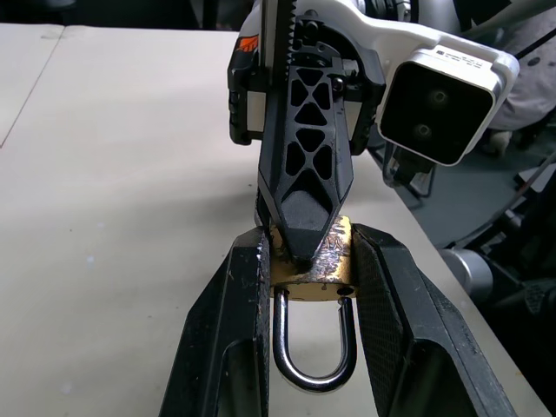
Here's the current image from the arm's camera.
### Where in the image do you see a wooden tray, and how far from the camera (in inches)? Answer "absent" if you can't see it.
absent

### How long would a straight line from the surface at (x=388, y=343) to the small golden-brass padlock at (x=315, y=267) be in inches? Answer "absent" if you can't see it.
1.1 in

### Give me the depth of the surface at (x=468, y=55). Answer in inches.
5.5 in

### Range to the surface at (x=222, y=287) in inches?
2.7 in

